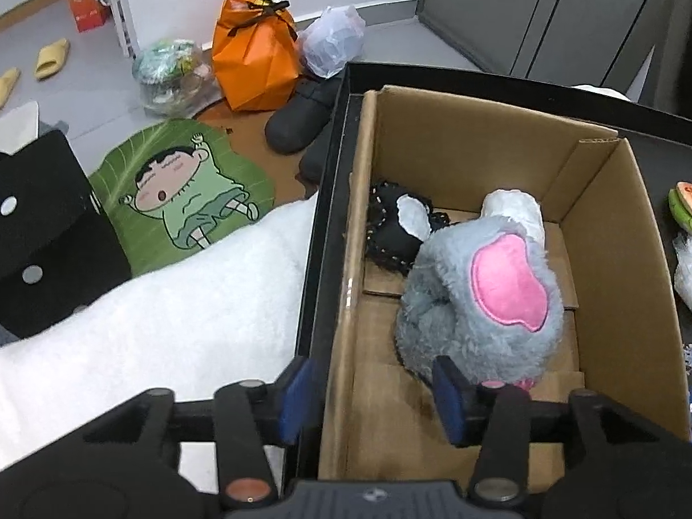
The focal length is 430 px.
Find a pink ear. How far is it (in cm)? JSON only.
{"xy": [487, 306], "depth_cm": 17.6}
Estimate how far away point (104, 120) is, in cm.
92.7
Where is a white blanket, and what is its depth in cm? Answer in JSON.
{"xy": [122, 340], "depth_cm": 22.5}
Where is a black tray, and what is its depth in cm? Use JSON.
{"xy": [550, 89], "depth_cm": 33.0}
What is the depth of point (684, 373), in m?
0.147
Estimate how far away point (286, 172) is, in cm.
88.1
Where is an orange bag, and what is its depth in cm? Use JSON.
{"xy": [256, 49], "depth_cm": 84.6}
